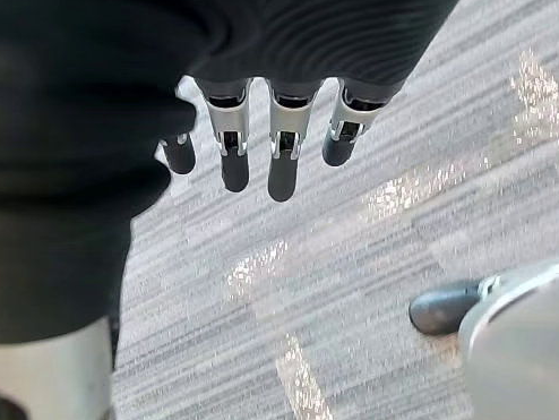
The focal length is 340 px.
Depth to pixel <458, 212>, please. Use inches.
around 21.2 inches
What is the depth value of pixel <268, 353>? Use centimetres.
around 58.8 centimetres
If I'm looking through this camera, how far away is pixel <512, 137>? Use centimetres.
around 53.7 centimetres
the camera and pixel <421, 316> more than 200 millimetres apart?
yes
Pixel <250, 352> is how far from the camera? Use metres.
around 0.598 metres
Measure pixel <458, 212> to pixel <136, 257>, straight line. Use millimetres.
around 599 millimetres
